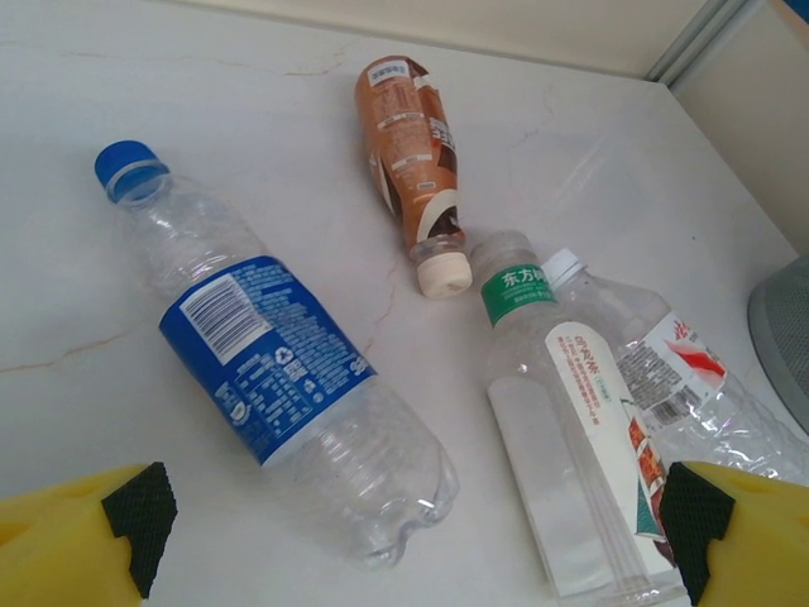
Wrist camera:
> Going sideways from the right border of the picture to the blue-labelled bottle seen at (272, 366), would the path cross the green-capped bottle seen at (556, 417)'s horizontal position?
yes
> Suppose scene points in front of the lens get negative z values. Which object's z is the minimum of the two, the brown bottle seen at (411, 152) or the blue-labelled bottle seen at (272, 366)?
the brown bottle
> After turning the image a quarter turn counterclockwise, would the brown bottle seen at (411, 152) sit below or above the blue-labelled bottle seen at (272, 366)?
above
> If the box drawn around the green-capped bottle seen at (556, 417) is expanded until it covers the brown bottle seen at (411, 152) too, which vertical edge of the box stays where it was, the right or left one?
right
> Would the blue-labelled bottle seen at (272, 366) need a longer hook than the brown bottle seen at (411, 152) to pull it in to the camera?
no
